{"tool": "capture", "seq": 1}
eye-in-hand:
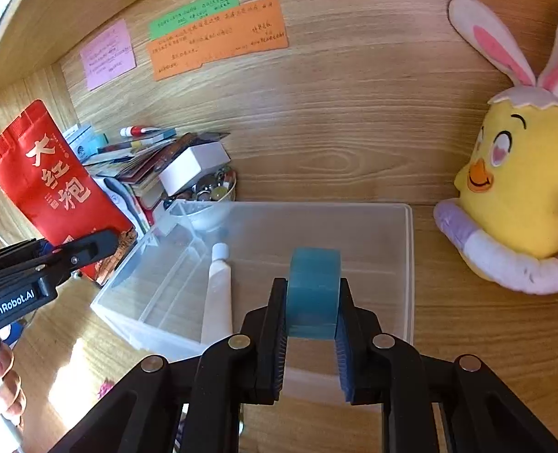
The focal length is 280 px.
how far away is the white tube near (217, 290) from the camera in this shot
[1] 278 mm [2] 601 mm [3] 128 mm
1
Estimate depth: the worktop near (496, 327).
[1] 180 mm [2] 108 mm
1
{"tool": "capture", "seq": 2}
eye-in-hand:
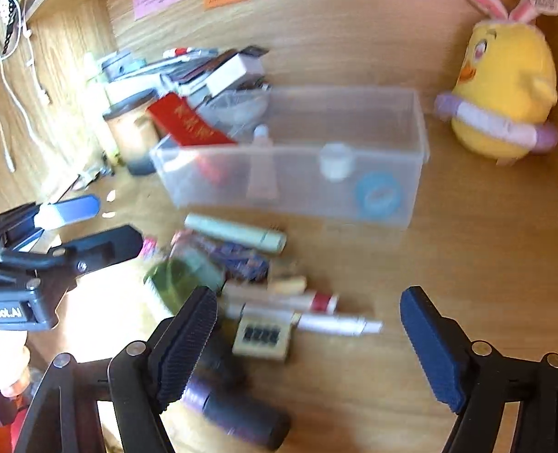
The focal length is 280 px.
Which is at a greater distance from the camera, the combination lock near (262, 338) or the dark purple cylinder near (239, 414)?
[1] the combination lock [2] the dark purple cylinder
1
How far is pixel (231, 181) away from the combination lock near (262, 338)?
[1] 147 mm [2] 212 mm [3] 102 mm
1
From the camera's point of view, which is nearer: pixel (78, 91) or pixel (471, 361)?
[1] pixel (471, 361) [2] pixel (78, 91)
1
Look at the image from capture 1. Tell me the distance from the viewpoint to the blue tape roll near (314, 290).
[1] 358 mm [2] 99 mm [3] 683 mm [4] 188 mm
2
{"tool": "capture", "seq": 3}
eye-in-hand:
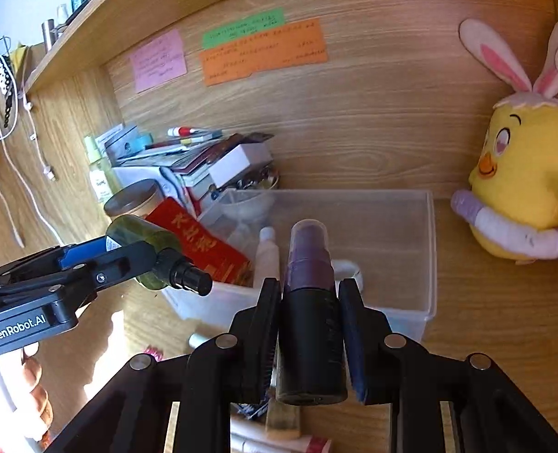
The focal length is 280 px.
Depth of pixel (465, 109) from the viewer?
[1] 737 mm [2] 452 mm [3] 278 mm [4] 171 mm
3
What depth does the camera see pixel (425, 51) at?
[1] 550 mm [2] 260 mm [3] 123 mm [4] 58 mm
2
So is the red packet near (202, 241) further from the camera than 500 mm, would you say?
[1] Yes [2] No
2
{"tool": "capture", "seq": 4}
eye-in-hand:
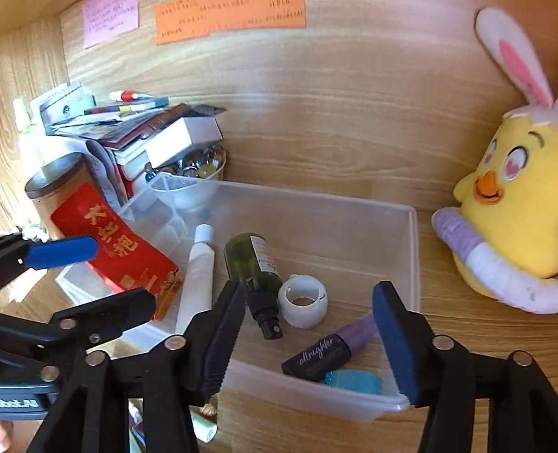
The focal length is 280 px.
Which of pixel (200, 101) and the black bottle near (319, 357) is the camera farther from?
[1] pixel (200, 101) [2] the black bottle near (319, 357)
1
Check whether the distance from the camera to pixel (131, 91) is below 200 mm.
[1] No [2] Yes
1
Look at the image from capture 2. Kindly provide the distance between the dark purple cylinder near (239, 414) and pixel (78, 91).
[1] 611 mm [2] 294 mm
1
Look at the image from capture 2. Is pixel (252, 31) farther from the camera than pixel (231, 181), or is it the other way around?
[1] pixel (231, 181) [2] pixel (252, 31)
2
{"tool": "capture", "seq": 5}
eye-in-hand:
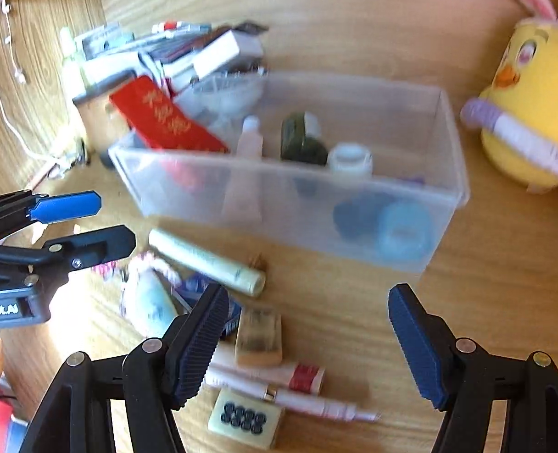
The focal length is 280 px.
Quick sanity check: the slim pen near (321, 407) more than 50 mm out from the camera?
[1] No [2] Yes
2
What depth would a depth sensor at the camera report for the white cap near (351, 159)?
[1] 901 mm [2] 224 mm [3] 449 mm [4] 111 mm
2
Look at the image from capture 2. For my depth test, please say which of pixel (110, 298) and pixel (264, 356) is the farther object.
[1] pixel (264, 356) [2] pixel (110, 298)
2
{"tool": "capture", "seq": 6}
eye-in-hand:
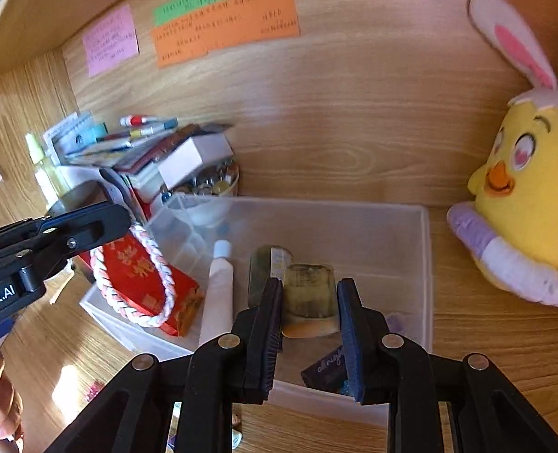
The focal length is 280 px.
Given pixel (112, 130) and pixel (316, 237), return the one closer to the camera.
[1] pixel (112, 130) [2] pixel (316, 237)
2
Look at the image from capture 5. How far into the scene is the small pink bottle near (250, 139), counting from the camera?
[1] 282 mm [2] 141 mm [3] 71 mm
1
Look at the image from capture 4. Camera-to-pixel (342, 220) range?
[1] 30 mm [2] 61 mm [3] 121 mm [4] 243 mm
4
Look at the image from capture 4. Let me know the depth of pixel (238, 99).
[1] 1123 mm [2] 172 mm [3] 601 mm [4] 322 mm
4
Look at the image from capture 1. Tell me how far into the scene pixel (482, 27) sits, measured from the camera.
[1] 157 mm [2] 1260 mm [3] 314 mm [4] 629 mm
1
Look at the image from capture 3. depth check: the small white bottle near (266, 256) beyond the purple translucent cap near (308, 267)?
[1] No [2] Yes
2
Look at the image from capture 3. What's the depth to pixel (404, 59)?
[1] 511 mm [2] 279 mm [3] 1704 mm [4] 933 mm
2
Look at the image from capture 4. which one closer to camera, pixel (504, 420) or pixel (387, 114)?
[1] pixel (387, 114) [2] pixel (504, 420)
2
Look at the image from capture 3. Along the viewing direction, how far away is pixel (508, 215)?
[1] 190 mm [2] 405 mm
1
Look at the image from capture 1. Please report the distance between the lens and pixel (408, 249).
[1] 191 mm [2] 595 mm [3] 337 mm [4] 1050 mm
1
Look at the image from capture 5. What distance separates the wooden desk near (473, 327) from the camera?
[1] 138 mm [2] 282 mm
1
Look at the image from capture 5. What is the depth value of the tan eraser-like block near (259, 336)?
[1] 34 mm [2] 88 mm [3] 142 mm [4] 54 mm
3
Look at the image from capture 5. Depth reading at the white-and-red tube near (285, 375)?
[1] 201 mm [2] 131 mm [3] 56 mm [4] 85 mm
2
